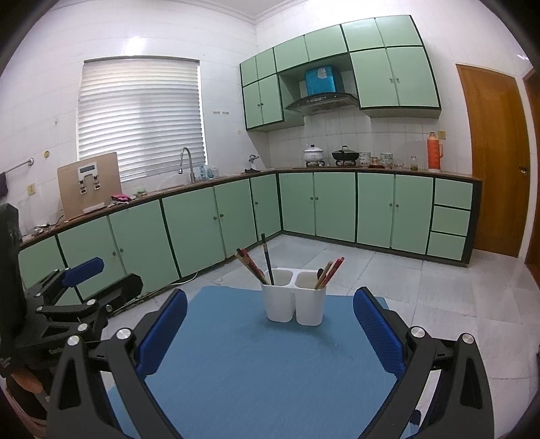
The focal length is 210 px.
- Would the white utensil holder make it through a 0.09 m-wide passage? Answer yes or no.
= no
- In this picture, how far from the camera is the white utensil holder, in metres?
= 0.442
